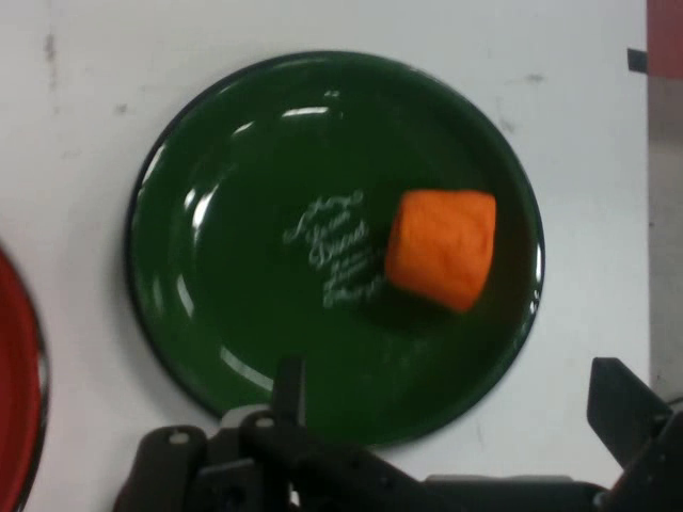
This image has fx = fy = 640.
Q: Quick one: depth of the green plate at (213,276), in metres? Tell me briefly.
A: Approximately 0.361 metres.
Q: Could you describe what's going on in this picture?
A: A dark green plate with an orange block on it sits on a scuffed white surface, seen from above. Part of a red round object shows at the left edge, and black gripper parts reach in along the bottom.
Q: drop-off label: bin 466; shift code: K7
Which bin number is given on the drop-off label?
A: The drop-off label gives bin 466.
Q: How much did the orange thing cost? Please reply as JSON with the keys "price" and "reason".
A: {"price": null, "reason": "The photo can't show what the orange object cost."}
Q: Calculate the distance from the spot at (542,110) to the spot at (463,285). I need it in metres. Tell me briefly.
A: Roughly 0.164 metres.
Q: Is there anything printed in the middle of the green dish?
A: Yes, there is pale decorative lettering with curly flourishes printed in the middle of it.
